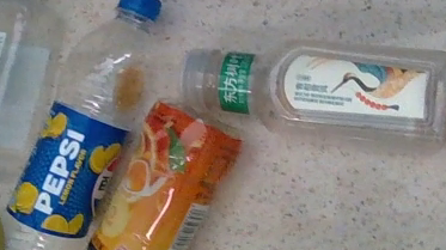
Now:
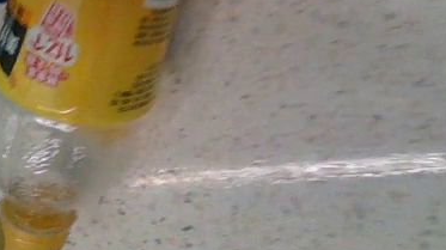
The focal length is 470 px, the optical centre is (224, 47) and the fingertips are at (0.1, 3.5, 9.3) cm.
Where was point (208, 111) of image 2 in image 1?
out of view
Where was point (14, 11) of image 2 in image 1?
[97, 246]
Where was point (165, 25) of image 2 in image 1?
out of view
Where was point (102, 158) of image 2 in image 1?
out of view
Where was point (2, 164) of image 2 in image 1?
out of view
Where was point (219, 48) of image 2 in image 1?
out of view
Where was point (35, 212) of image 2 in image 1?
out of view
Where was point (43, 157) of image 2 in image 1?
out of view
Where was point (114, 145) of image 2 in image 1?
out of view
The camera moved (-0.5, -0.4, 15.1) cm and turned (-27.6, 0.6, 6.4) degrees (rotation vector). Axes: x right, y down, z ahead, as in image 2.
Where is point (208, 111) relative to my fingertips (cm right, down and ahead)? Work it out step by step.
Match in image 1: out of view, so can't triangulate
Depth by eye: about 20.4 cm
Right of the camera = (x - centre x) * depth / focal length = (208 - 224) * 20.4 / 470 = -0.7 cm
Down from the camera = (y - centre y) * depth / focal length = (111 - 47) * 20.4 / 470 = 2.8 cm
Offset = (right, down, depth) - fingertips = (-0.7, 2.8, 20.4) - (0.1, 3.5, 9.3) = (-0.8, -0.7, 11.1) cm
Between the fingers? no
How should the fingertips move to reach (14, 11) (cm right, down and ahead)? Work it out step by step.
Match in image 1: (97, 246)
Lens distortion: small
Without the rotation = (97, 246) rotated by (27.6, -0.6, -6.4) degrees = (111, 21)
Disparity in x = 111 - 14 = 97 px
Pixels from centre = 111 - 224 = -113 px
Depth = (focal length * move right - pixels from centre * move ahead) / disparity = (470 * (-0.5) - (-113) * 15.1) / 97 = (-235 - (-1706.3)) / 97 = 1471.3 / 97 = 15.2 cm
Right of the camera = (x - centre x) * depth / focal length = (14 - 224) * 15.2 / 470 = -6.8 cm
Down from the camera = (y - centre y) * depth / focal length = (11 - 47) * 15.2 / 470 = -1.2 cm
Offset = (right, down, depth) - fingertips = (-6.8, -1.2, 15.2) - (0.1, 3.5, 9.3) = (-6.9, -4.7, 5.9) cm
Between the fingers? no
